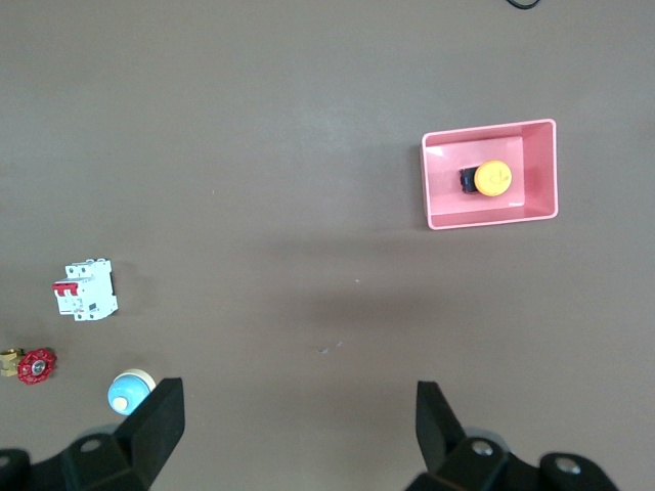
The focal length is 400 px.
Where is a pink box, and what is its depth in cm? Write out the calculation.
Position in the image: (524, 145)
Edge pixels: (423, 181), (555, 168)
Size in the image = √((555 - 423)² + (181 - 168)²) = 133 px
Real size ≈ 15.1 cm
Distance from the camera = focal length × real size / size in the image = 400 × 15.1 / 133 = 45.4 cm
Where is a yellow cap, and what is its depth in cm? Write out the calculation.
Position in the image: (492, 178)
Edge pixels: (474, 177), (511, 177)
Size in the image = 511 - 474 = 37 px
Real size ≈ 4.0 cm
Distance from the camera = focal length × real size / size in the image = 400 × 4.0 / 37 = 43.2 cm
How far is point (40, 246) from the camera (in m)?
0.568
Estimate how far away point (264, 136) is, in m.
0.521
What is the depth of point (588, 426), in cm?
55.6
